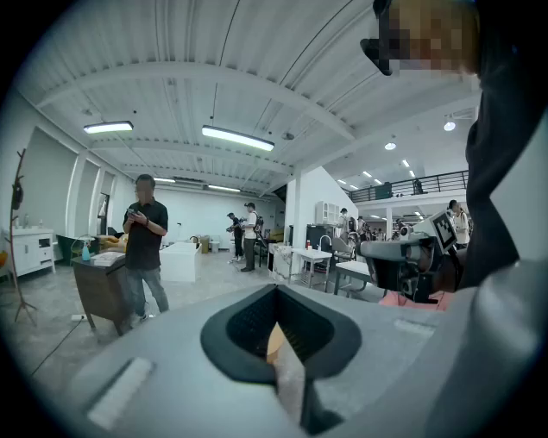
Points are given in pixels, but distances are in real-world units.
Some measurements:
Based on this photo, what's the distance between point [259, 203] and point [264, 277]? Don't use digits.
Three hundred seventy-eight centimetres.
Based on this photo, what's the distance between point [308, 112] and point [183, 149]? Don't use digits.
Two hundred sixty-three centimetres.
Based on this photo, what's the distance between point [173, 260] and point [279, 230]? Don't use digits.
Three hundred five centimetres.
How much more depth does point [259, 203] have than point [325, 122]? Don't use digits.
Four hundred fifty-six centimetres.
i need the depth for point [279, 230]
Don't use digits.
Four hundred twenty-five centimetres.
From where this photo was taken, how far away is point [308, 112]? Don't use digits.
One hundred thirty-six centimetres.
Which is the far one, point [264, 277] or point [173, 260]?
Point [264, 277].
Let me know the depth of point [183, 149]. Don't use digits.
Two hundred thirty-four centimetres.
